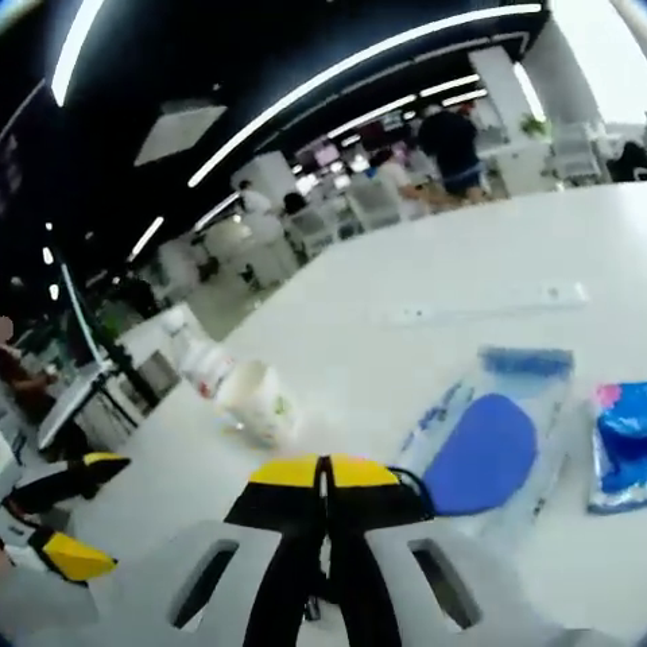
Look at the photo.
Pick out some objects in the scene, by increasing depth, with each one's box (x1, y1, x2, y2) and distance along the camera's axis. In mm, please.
blue oval object: [423, 394, 536, 516]; 165 mm
clear plastic bag: [395, 346, 578, 551]; 184 mm
white paper cup: [216, 361, 301, 446]; 260 mm
white power strip: [376, 282, 589, 326]; 273 mm
white plastic bottle: [160, 306, 236, 399]; 310 mm
white office chair: [348, 177, 402, 230]; 2486 mm
computer monitor: [314, 144, 340, 167]; 2989 mm
white office chair: [287, 205, 340, 259]; 3134 mm

